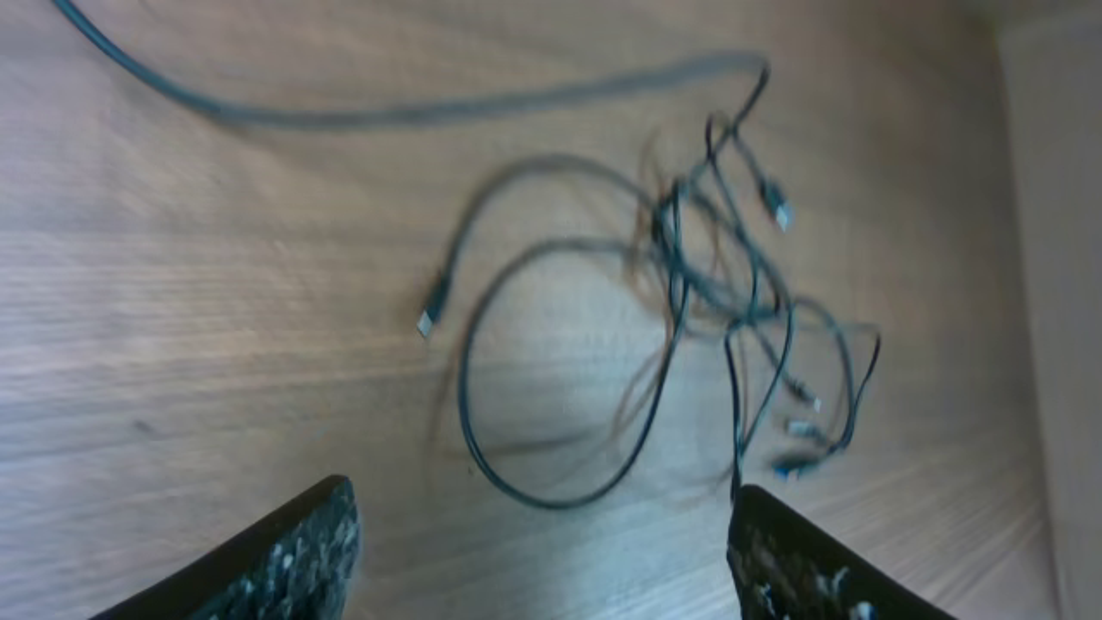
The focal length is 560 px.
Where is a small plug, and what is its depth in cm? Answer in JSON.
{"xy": [775, 200], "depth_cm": 39.8}
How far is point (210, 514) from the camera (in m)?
0.18
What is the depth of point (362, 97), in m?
0.23
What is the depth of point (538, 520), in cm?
25.9
